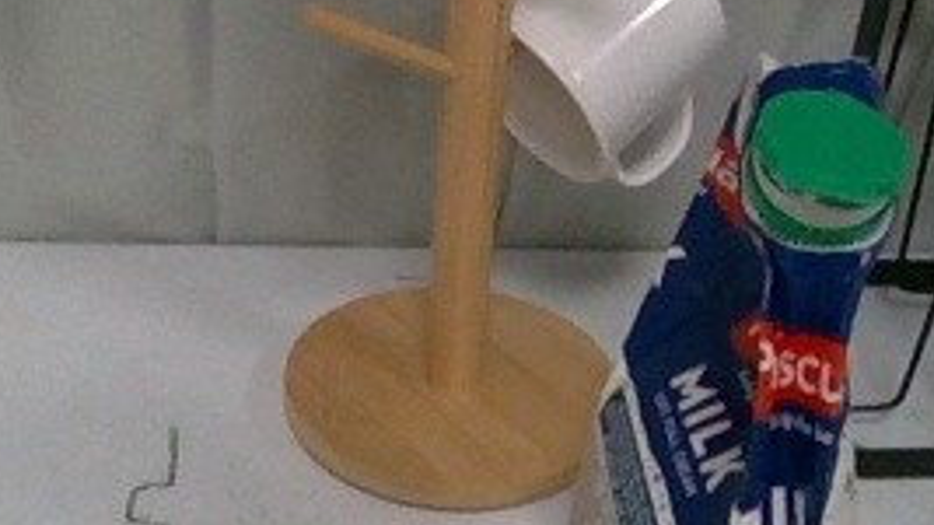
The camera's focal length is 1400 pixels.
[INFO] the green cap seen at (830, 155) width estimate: 2.9 centimetres
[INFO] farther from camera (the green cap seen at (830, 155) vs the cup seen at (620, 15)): the cup
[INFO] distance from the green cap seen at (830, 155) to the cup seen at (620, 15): 19.7 centimetres
